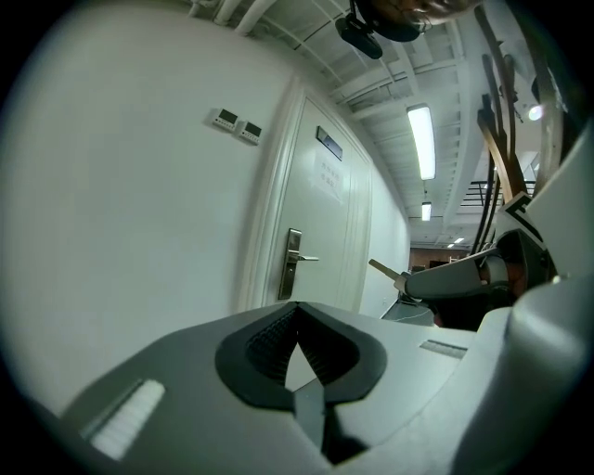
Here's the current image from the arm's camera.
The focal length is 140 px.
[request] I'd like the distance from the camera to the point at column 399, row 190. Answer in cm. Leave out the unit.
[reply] 244.2
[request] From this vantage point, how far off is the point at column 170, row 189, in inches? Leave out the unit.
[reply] 12.4
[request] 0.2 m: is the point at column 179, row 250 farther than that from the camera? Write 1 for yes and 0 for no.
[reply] 1
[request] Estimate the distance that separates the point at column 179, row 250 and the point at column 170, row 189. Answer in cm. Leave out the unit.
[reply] 18.0
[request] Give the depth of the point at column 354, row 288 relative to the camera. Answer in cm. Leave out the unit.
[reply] 110.2
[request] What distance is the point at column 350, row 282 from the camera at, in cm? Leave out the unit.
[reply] 104.8
